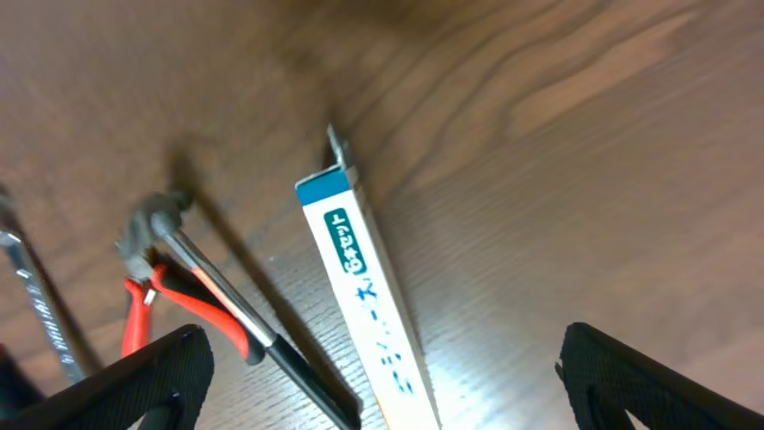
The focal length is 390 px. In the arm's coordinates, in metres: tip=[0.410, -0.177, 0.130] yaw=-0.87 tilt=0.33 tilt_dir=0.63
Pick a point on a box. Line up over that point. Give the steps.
Box: at (364, 300)
Where the gripper would land: (375, 280)
Gap right in the picture ≈ -0.004 m
Gap up in the picture ≈ -0.010 m
Picture right, in the arm's axes = (cos(yaw), sin(yaw)) = (cos(-0.87), sin(-0.87)) = (0.645, -0.764)
Picture up, in the arm's axes = (-sin(yaw), cos(yaw)) = (0.764, 0.645)
Move = gap right × picture right + gap up × picture up = -0.004 × (0.645, -0.764) + (-0.010) × (0.764, 0.645) = (-0.010, -0.003) m
Target = tip + move = (0.410, -0.177) + (-0.010, -0.003) = (0.400, -0.180) m
Distance to move = √((-0.010)² + (-0.003)²) = 0.010 m
Lined up already (within 0.02 m)? 0.010 < 0.02, so yes
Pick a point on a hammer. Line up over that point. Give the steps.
Hammer: at (228, 300)
Where the gripper would land: (375, 280)
Gap right in the picture ≈ -0.080 m
Gap up in the picture ≈ -0.025 m
Picture right, in the arm's axes = (cos(yaw), sin(yaw)) = (cos(-0.87), sin(-0.87)) = (0.645, -0.764)
Picture up, in the arm's axes = (-sin(yaw), cos(yaw)) = (0.764, 0.645)
Move = gap right × picture right + gap up × picture up = -0.080 × (0.645, -0.764) + (-0.025) × (0.764, 0.645) = (-0.071, 0.045) m
Target = tip + move = (0.410, -0.177) + (-0.071, 0.045) = (0.339, -0.132) m
Distance to move = √((-0.071)² + 0.045²) = 0.084 m
Lined up already (within 0.02 m)? 0.084 ≥ 0.02, so no
